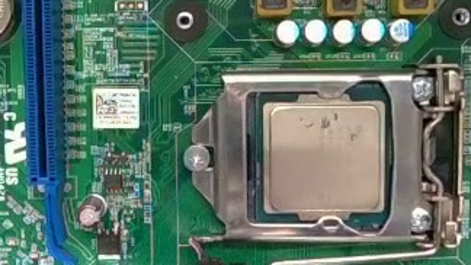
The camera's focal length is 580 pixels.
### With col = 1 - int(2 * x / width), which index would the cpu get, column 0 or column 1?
column 0

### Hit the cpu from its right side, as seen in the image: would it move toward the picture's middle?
yes

